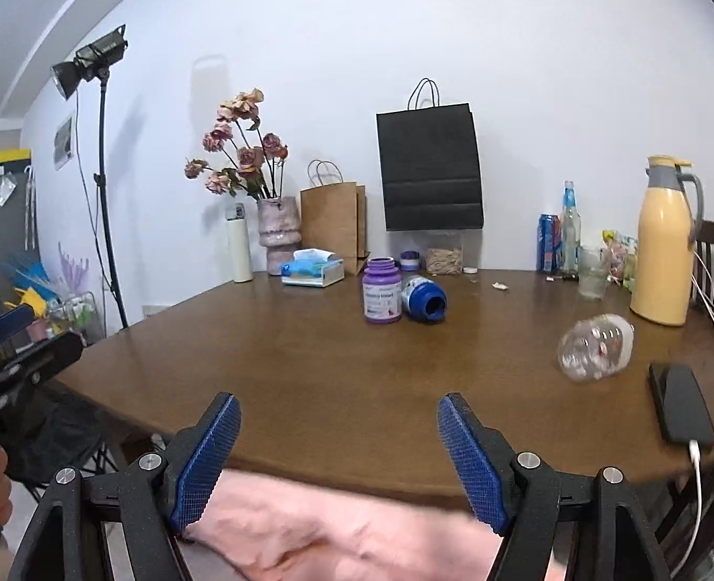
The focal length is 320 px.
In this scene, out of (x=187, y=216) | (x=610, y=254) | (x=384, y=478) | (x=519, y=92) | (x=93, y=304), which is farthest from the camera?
(x=93, y=304)

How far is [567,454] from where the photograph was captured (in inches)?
7.70

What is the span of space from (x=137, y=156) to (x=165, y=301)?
706 millimetres

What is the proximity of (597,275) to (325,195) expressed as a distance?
73.8 centimetres

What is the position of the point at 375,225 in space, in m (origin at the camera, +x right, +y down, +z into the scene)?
(0.055, -0.194, 0.946)

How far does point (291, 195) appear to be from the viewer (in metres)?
0.99

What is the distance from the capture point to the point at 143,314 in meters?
1.37

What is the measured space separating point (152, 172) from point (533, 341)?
147.4cm

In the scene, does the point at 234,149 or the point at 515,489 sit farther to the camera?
the point at 234,149

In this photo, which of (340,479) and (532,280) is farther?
(532,280)

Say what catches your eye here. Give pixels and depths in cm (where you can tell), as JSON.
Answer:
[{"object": "drinking glass", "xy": [592, 271]}, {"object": "clear glass cup", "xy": [595, 348]}, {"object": "blue container", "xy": [426, 297], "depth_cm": 48.0}, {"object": "flower vase", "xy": [280, 235], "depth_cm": 92.3}, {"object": "brown table", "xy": [292, 373], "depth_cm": 37.4}, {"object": "black phone", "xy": [681, 403]}]

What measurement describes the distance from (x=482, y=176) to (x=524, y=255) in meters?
0.25

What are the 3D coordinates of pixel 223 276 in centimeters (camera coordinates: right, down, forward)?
(-51.1, -5.7, 115.9)

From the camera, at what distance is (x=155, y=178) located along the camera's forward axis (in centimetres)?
113.8

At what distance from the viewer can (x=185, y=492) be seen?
0.06 metres

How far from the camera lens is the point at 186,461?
0.07m

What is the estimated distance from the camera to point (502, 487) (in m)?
0.06

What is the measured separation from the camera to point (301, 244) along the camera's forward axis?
3.219 feet
